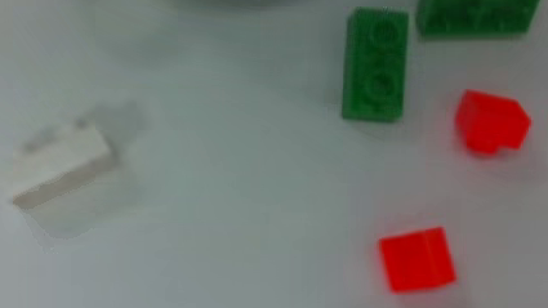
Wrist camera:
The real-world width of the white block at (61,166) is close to 1.6 cm.
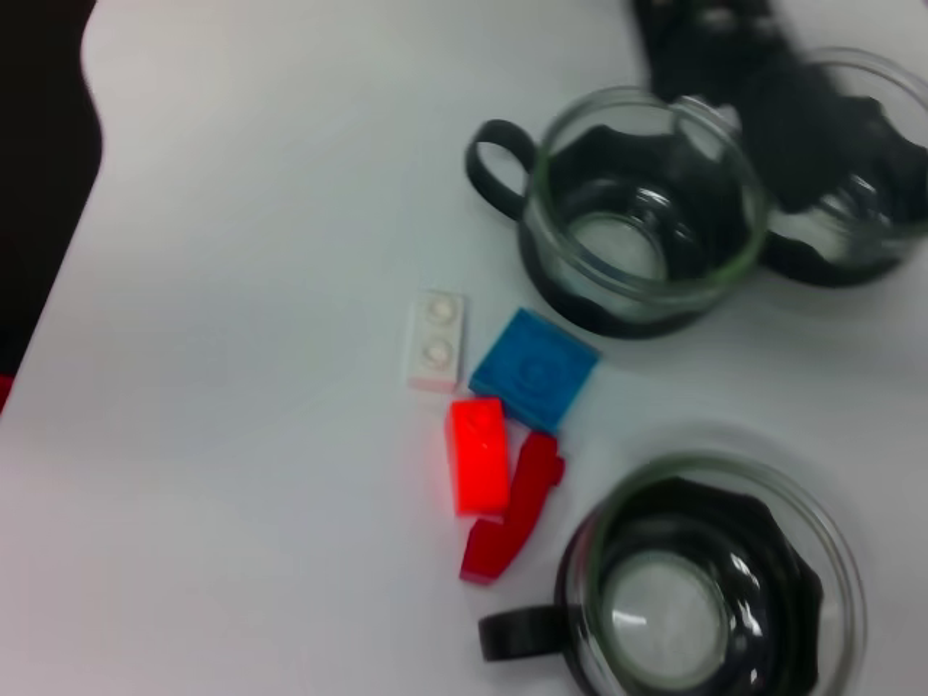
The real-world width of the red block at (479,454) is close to 1.7 cm.
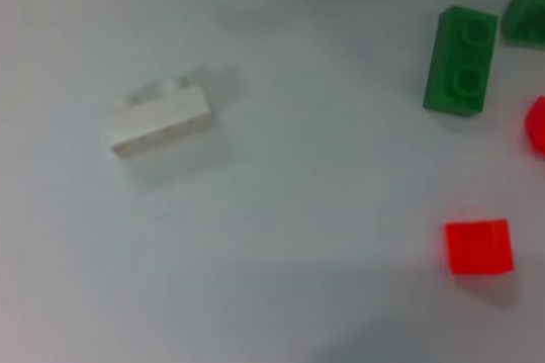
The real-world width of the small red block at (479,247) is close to 2.0 cm.
